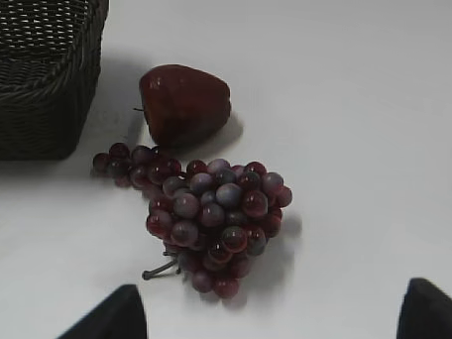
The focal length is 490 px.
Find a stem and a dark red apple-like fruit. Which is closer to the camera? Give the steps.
Stem: at (161, 270), depth: about 38.7 cm
Dark red apple-like fruit: at (184, 102), depth: about 43.4 cm
Comparison: 38.7 < 43.4
Closer: stem
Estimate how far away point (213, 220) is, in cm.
33.8
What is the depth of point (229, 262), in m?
0.354
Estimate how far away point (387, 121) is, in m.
0.488
